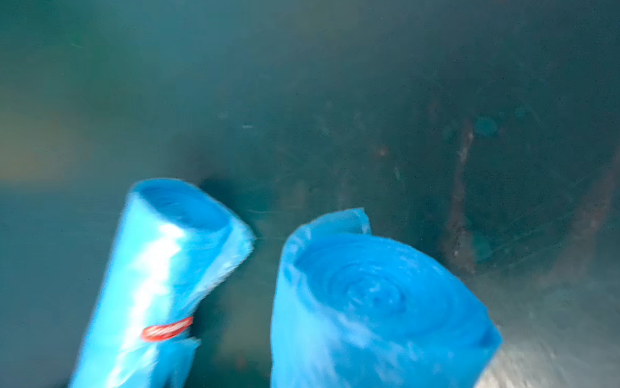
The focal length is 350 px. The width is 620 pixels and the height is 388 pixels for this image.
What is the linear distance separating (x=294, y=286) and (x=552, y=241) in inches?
4.31

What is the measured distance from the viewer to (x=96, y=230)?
0.246 meters

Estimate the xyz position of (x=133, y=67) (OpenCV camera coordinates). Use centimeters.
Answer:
(-10.5, -7.0, 22.3)

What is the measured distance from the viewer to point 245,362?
0.194 m

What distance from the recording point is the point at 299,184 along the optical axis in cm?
17.4

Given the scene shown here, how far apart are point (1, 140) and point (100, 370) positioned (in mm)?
209

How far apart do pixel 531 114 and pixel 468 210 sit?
1.60 inches

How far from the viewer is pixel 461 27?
5.41 inches

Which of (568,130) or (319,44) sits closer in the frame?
(568,130)

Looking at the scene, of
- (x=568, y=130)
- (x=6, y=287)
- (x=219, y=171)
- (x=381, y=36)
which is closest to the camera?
(x=568, y=130)

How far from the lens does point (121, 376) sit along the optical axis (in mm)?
186

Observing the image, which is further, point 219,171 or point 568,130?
point 219,171

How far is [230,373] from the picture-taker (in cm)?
20.0

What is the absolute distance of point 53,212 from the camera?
268 mm

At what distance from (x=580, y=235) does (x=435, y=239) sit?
0.053 metres

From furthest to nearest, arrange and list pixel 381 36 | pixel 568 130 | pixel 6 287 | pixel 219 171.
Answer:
pixel 6 287, pixel 219 171, pixel 381 36, pixel 568 130

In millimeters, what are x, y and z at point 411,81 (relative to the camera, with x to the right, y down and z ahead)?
(44, -44, 147)

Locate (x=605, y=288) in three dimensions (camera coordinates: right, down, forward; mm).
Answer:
(109, 32, 117)

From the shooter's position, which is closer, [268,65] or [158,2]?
[268,65]

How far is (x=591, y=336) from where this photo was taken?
0.119 m

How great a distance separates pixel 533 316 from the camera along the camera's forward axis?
0.419ft

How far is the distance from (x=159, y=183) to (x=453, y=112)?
0.467 ft

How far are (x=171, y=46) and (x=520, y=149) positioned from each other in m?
0.189
